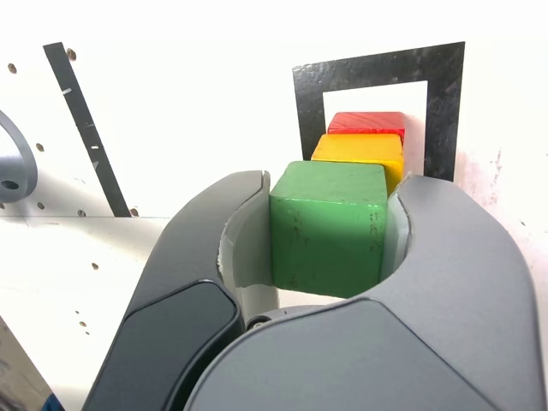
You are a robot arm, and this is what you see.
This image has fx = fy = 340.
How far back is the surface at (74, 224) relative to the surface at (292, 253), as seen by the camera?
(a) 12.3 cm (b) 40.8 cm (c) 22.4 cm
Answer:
(c) 22.4 cm
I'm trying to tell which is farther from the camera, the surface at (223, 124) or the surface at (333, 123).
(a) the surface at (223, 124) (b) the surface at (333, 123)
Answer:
(a) the surface at (223, 124)
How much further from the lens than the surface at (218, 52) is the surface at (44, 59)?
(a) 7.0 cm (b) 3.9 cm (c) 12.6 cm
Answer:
(b) 3.9 cm
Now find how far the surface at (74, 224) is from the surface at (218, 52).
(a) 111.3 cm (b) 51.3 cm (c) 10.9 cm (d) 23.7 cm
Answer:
(d) 23.7 cm
